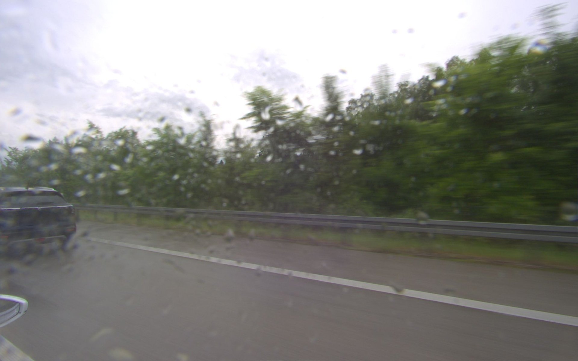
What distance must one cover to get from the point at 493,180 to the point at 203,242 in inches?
346

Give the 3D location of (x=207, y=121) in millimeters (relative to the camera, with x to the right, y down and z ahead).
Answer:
(-4451, -3412, 16108)

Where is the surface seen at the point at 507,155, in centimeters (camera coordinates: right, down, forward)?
(705, -94, 955)

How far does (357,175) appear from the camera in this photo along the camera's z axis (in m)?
10.6

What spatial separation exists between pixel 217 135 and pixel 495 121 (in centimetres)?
1249

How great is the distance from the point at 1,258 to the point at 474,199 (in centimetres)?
1208

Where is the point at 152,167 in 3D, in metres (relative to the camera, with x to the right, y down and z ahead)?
(-8.15, -1.06, 17.60)

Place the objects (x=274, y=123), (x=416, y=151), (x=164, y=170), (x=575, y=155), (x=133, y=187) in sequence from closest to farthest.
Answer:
(x=575, y=155) < (x=416, y=151) < (x=274, y=123) < (x=164, y=170) < (x=133, y=187)

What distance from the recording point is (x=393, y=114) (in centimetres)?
980

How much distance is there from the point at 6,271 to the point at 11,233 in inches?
25.0

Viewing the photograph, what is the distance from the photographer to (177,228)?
38.5 ft

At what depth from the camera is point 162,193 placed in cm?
1723

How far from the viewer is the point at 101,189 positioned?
73.7ft

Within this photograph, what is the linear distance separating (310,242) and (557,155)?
688 centimetres

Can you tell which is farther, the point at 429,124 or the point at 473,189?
the point at 429,124

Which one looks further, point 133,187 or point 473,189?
point 133,187

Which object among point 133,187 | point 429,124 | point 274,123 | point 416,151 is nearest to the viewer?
point 416,151

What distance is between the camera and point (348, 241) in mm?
8028

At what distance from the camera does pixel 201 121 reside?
641 inches

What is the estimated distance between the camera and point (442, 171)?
9606 millimetres

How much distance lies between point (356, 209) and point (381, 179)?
1799 centimetres

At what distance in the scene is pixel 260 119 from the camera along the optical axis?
11966 mm

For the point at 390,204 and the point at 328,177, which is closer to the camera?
the point at 390,204
